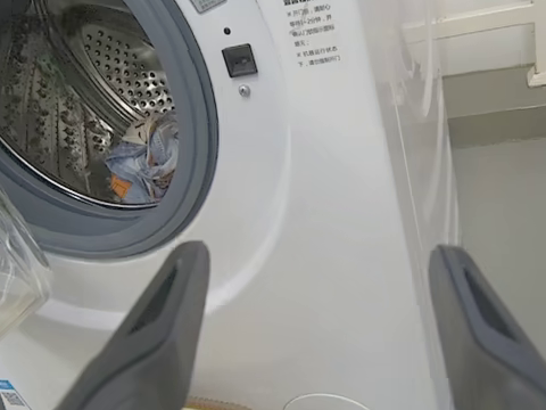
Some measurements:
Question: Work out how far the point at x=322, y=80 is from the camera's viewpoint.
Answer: 366 millimetres.

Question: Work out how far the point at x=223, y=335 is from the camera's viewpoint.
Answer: 533 millimetres.

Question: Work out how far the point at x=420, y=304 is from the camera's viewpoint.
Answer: 446 millimetres.

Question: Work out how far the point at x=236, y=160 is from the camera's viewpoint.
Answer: 445 millimetres.

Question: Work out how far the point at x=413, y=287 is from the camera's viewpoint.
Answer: 439 millimetres.

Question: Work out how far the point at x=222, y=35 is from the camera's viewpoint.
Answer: 390 millimetres.

